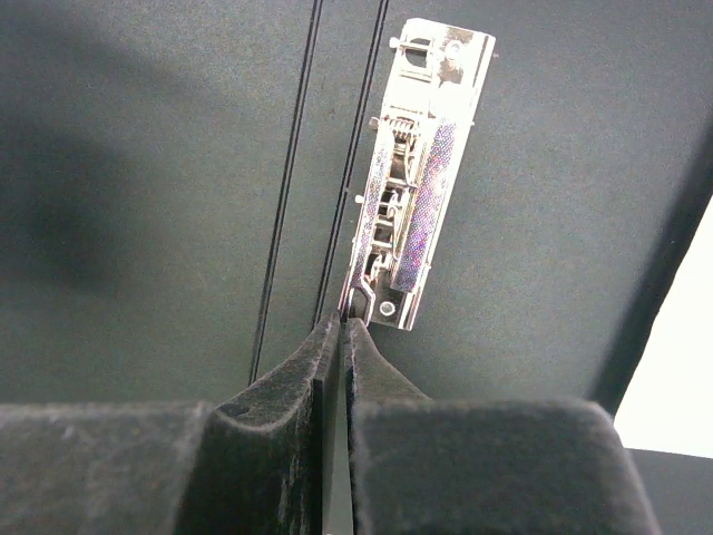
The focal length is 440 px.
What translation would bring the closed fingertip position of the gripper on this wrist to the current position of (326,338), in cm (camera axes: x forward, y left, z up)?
(-2.8, 0.3, 0.1)

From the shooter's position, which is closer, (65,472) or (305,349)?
(65,472)

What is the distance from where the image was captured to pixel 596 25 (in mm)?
128

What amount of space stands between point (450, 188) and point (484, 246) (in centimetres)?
2.3

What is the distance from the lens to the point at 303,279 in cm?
15.4

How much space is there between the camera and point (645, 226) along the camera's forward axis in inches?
5.74

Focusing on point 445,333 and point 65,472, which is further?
point 445,333

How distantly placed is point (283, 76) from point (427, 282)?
0.266ft

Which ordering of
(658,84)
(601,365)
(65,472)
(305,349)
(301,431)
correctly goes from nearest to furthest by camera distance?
(65,472) < (301,431) < (305,349) < (658,84) < (601,365)

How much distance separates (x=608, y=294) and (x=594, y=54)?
0.079 meters

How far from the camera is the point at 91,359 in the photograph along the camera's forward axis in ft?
0.556

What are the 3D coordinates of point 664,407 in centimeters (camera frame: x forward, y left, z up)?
(16.7, -11.8, -5.3)

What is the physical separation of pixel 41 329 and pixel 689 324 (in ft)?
0.800

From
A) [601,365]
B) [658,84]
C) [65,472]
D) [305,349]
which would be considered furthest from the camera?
[601,365]

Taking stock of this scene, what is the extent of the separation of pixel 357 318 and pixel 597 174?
0.091 m

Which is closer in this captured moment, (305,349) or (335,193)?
(305,349)

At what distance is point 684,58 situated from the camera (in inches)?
5.16

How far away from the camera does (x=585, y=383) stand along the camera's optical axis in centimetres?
16.4

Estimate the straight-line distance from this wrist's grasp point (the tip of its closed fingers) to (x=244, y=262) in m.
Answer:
0.041

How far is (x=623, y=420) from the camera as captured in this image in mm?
169

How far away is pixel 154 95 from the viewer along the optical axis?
0.141 metres

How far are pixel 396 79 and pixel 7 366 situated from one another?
0.607 ft

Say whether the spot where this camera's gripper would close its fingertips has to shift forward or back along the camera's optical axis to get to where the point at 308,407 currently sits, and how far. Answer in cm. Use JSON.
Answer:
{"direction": "back", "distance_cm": 7.3}

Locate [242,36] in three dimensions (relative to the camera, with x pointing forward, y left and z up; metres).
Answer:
(0.134, 0.036, 0.072)

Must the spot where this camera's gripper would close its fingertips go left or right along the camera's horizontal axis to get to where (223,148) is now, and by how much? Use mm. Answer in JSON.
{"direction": "left", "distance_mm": 39}

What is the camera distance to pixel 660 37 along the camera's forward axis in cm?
12.9

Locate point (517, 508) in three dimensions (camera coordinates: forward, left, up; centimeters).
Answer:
(2.9, -1.1, -1.6)
